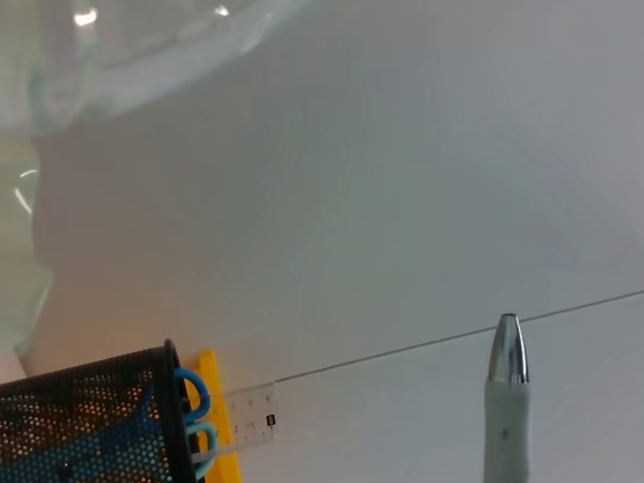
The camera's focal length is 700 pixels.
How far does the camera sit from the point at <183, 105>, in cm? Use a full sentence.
Along the camera's viewing axis, the point at <183, 105> is 39.5 centimeters out.
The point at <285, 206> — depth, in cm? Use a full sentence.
The point at <285, 206> lies at roughly 45.1 centimeters from the camera.
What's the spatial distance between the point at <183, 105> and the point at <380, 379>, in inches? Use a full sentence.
The vector from the point at <183, 105> to the point at <380, 379> has a length of 11.5 inches.
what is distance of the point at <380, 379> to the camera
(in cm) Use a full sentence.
The distance from the camera to the point at <380, 379> is 57.8 centimeters.
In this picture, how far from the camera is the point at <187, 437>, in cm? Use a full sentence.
From the lens, the point at <187, 437> is about 26.7 centimeters away.
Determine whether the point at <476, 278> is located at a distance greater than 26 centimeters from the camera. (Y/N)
Y
